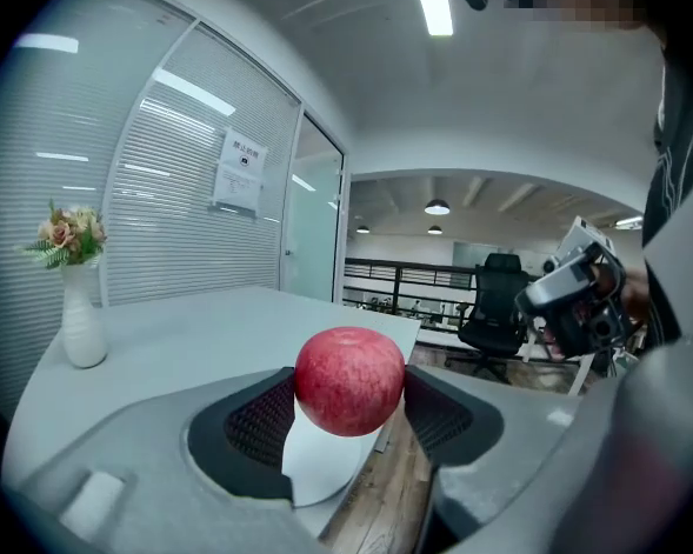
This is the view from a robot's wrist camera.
1. Need depth of the spot at (326, 441) from the camera. Report lengths in m.
0.16 m.
2. Need depth of the spot at (314, 273) from the camera. Report lengths in m.
1.94 m.
3. Need depth of the spot at (373, 162) from the camera. Report lengths in m.
2.08 m.
4. Need depth of the spot at (338, 235) from the camera. Report lengths in m.
2.24 m.
5. Need depth of the spot at (480, 336) from the camera. Report lengths in m.
1.17 m.
6. Need depth of the spot at (319, 197) from the camera. Report lengths in m.
1.82 m.
